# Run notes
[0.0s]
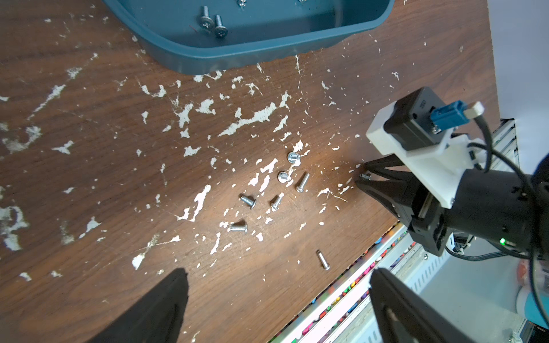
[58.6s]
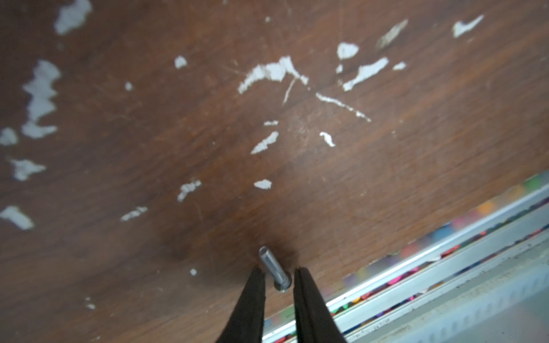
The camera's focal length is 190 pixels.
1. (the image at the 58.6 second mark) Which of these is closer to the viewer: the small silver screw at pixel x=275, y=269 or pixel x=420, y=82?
pixel x=420, y=82
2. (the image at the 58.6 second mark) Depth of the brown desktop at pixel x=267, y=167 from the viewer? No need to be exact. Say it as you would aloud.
seven centimetres
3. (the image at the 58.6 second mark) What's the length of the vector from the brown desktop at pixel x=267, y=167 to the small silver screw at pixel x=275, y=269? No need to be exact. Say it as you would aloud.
five centimetres
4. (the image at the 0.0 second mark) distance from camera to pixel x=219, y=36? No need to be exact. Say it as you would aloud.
eighteen centimetres
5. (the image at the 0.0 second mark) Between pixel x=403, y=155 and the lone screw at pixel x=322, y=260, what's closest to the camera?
pixel x=403, y=155
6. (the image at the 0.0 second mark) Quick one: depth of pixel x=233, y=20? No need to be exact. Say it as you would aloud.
eighteen centimetres
